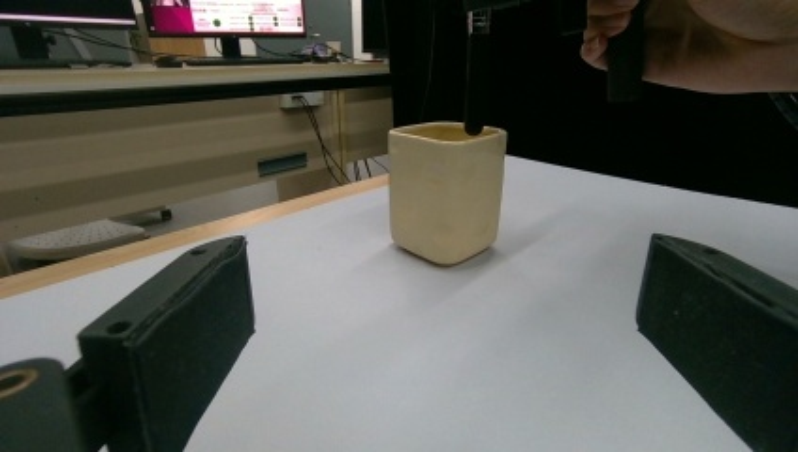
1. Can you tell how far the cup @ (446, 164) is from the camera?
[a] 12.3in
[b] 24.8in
a
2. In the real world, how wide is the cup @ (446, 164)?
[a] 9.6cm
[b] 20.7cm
a
